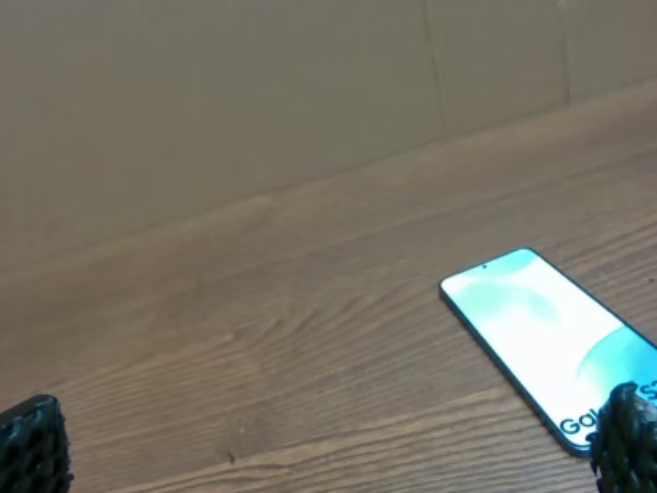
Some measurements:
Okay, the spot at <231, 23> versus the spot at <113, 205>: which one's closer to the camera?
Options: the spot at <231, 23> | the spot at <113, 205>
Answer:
the spot at <231, 23>
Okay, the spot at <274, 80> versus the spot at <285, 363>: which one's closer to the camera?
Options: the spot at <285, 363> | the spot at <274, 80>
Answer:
the spot at <285, 363>
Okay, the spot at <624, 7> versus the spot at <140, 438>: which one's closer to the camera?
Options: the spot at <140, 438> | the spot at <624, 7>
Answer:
the spot at <140, 438>
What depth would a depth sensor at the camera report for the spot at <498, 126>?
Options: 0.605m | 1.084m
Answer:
0.605m
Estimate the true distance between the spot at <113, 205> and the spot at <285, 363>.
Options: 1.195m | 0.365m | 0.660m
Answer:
0.365m
